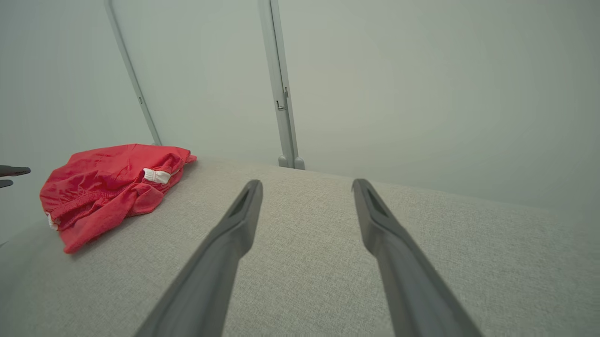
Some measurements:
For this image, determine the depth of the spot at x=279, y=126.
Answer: 79.5 centimeters
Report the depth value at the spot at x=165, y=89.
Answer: 102.2 centimeters
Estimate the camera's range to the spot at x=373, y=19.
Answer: 52.4 centimeters
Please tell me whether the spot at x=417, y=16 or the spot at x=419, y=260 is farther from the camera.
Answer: the spot at x=417, y=16
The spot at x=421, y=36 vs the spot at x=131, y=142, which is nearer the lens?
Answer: the spot at x=421, y=36
